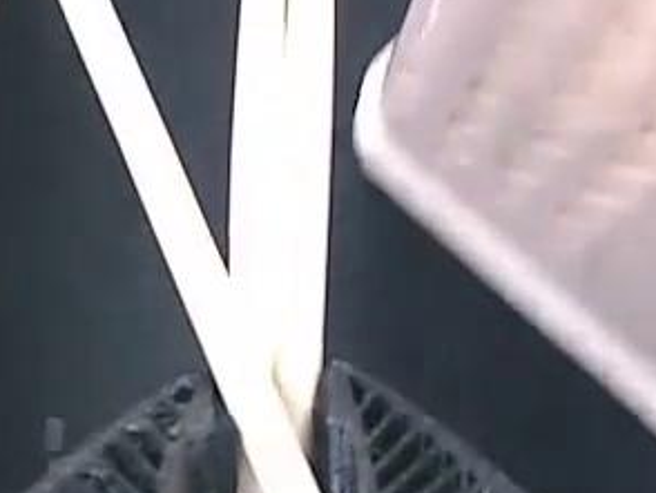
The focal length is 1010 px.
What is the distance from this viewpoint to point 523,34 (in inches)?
7.25

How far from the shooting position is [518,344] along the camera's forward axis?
0.788 ft

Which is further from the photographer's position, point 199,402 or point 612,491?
point 612,491

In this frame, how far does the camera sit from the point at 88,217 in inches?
9.30

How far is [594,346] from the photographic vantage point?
0.24 m

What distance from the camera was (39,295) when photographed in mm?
231

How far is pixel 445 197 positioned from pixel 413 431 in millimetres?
134

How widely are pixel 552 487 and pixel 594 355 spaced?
0.03 m

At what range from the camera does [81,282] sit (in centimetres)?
23.2

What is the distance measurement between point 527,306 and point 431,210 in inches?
1.28

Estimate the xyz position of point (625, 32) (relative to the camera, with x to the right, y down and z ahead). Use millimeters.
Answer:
(48, -35, 164)

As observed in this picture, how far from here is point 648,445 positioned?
23.9 centimetres

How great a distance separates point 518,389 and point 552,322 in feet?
0.06

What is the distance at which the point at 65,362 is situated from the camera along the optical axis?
0.746 feet

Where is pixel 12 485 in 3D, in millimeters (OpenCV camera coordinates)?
(-68, 52, 220)

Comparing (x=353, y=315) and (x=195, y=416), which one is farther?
(x=353, y=315)

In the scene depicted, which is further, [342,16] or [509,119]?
[342,16]
